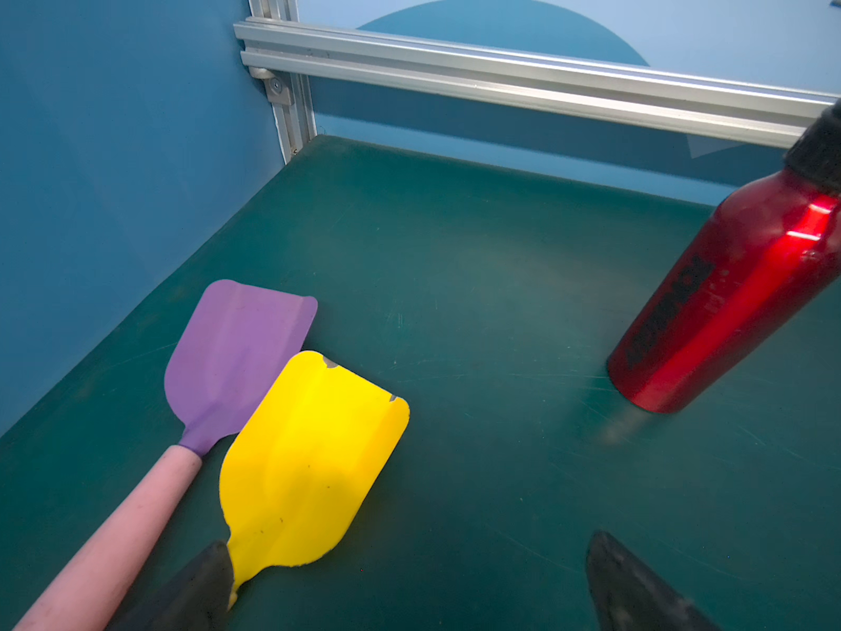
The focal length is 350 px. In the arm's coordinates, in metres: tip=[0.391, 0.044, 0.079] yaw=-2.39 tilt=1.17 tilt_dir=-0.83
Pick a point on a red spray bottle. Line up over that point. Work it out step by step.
Red spray bottle: at (787, 231)
Going straight down, the gripper lands at: (396, 599)
Gap right in the picture ≈ 0.136 m
Gap up in the picture ≈ 0.090 m
Picture right, in the arm's axes = (cos(yaw), sin(yaw)) = (cos(-2.39), sin(-2.39)) = (-0.731, -0.683)
Picture up, in the arm's axes = (-sin(yaw), cos(yaw)) = (0.683, -0.731)
Move = gap right * picture right + gap up * picture up = 0.136 * (-0.731, -0.683) + 0.090 * (0.683, -0.731) = (-0.038, -0.159) m
New position = tip + move = (0.391, 0.044) + (-0.038, -0.159) = (0.353, -0.115) m
Distance to move = sqrt((-0.038)^2 + (-0.159)^2) = 0.163 m
Lined up already (within 0.02 m)? 0.163 >= 0.02, so no
